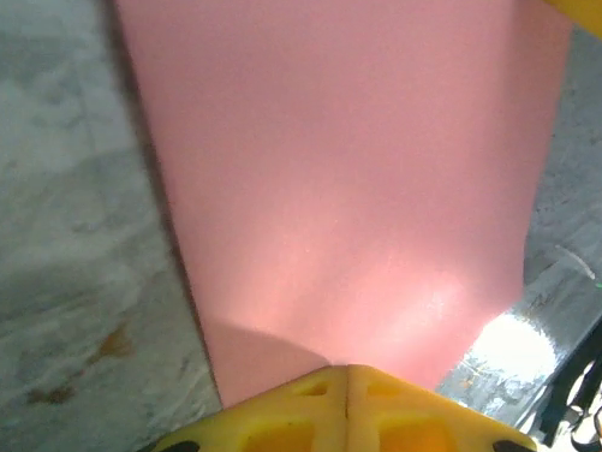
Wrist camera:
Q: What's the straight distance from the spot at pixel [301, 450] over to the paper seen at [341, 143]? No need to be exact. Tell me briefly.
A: Just about 2 inches.
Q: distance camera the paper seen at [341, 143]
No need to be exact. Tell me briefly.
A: 3 inches.
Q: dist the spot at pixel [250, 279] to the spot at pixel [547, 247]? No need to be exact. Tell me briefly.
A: approx 5 inches
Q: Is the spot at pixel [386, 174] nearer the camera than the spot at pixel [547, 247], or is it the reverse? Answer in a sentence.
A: That would be the spot at pixel [386, 174].
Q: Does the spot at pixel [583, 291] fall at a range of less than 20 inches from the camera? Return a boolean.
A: true
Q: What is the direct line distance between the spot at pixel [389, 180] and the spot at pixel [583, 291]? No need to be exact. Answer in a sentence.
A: It comes to 8 inches.
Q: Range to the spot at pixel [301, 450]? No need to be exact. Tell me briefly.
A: 3 inches from the camera.
